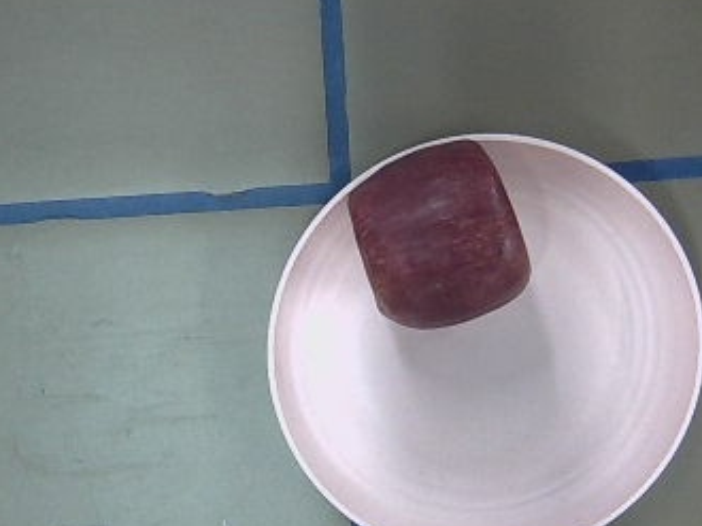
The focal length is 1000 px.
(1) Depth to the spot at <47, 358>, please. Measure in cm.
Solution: ~47.7 cm
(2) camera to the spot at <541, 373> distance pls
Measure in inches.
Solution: ~18.7 in
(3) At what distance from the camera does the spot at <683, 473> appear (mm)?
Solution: ~486 mm
